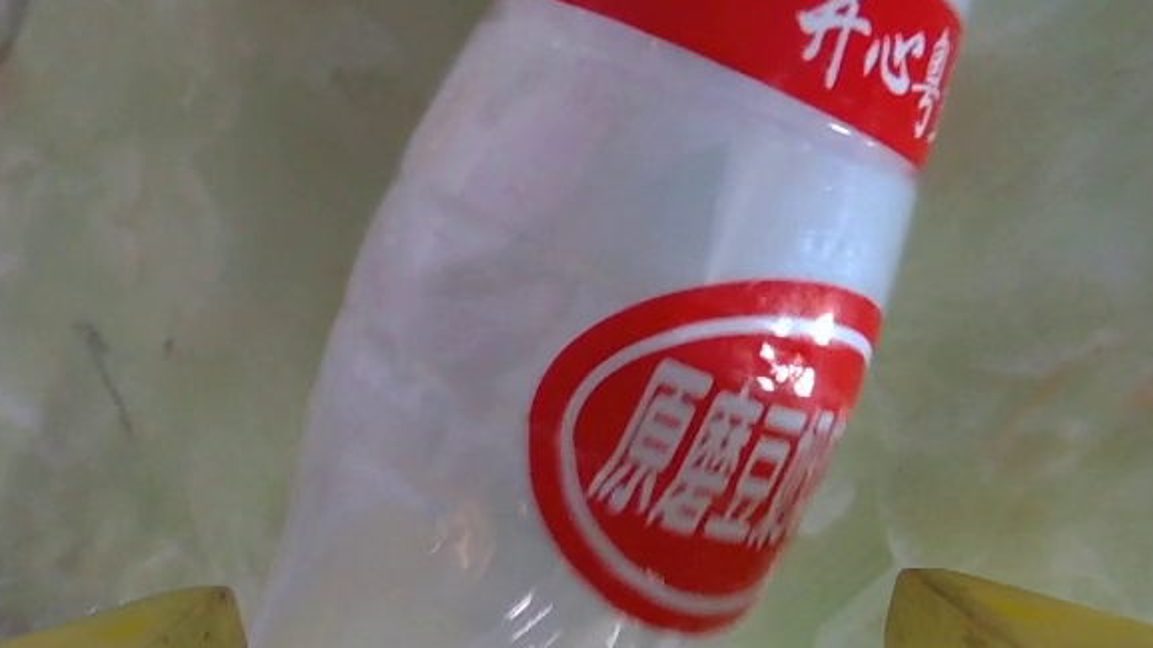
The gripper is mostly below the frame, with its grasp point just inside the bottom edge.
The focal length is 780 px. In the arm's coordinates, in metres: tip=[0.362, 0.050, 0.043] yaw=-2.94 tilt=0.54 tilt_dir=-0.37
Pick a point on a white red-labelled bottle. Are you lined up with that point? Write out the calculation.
White red-labelled bottle: at (625, 333)
Going straight down, the gripper lands at: (564, 618)
Offset right in the picture ≈ 0.015 m
Offset up in the picture ≈ 0.038 m
Picture right, in the arm's axes = (cos(yaw), sin(yaw)) = (cos(-2.94), sin(-2.94)) = (-0.980, -0.200)
Picture up, in the arm's axes = (-sin(yaw), cos(yaw)) = (0.200, -0.980)
Move = offset right * picture right + offset up * picture up = 0.015 * (-0.980, -0.200) + 0.038 * (0.200, -0.980) = (-0.007, -0.040) m
Target = tip + move = (0.362, 0.050) + (-0.007, -0.040) = (0.355, 0.010) m
Length of the move = sqrt((-0.007)^2 + (-0.040)^2) = 0.041 m
Lined up (within 0.02 m)? 0.041 >= 0.02, so no
